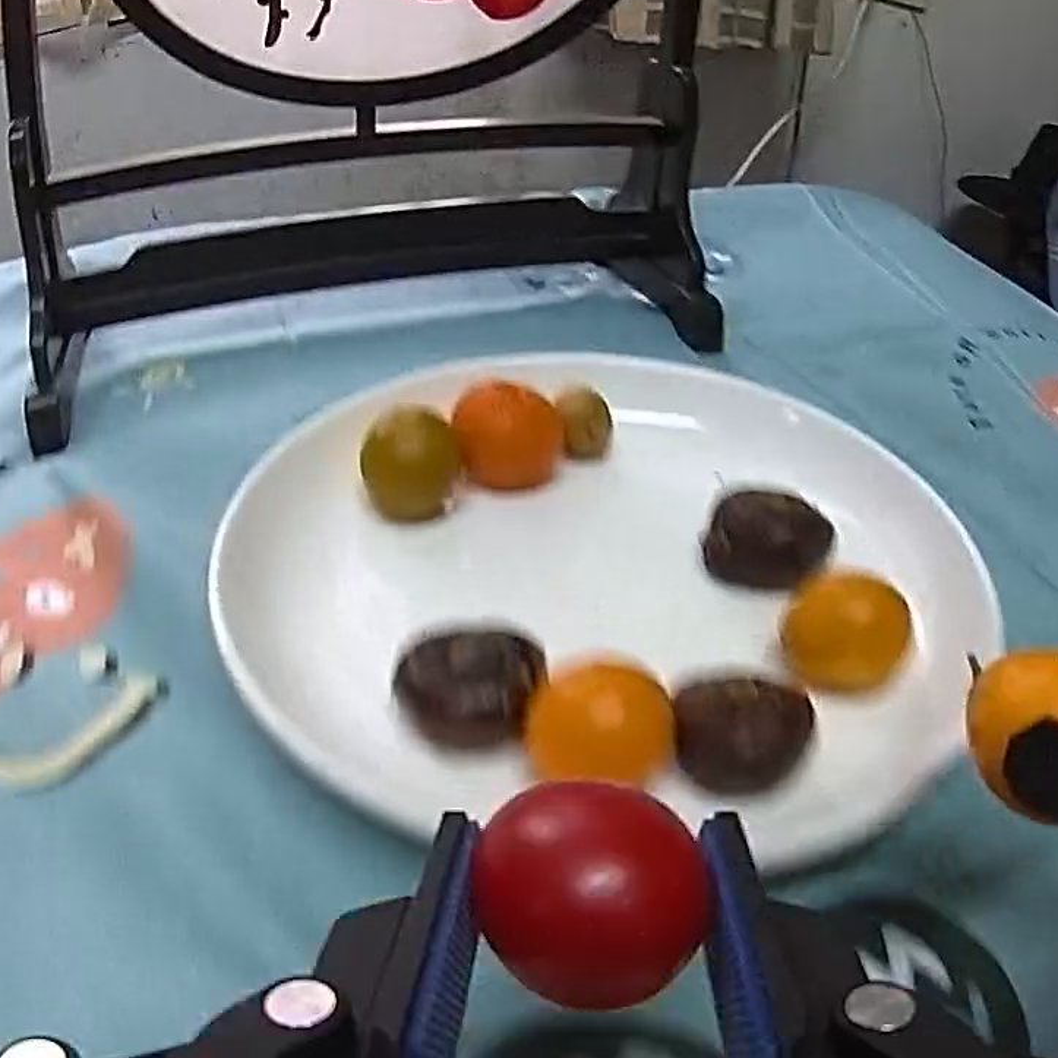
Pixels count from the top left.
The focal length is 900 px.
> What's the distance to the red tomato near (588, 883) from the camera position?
approx. 100 millimeters
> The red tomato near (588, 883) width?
approx. 29 millimeters
